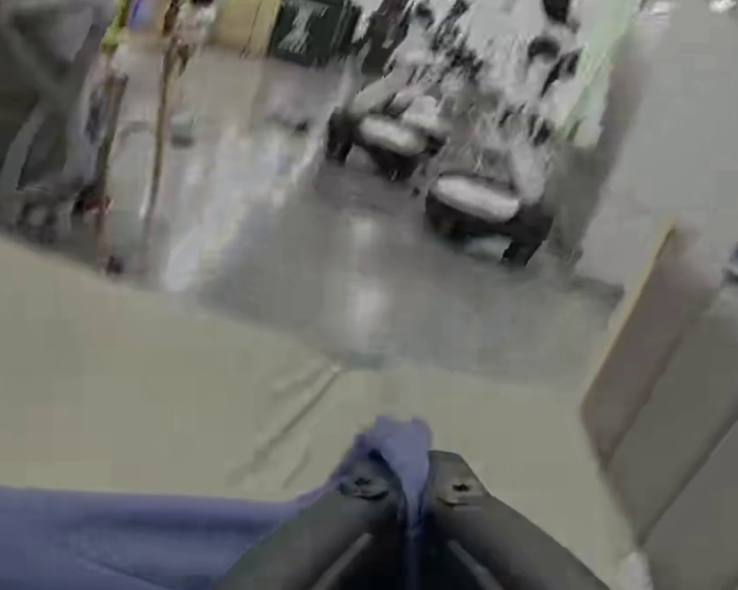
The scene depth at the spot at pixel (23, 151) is 3.2 ft.
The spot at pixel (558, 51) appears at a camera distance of 7.2 ft.
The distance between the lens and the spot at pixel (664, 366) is 2.1 ft.
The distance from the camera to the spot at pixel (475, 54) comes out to 7.5 ft.
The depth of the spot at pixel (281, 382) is 2.5 ft.
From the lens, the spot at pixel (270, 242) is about 7.3 ft away.
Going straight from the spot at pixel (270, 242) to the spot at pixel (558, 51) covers 5.5 ft.
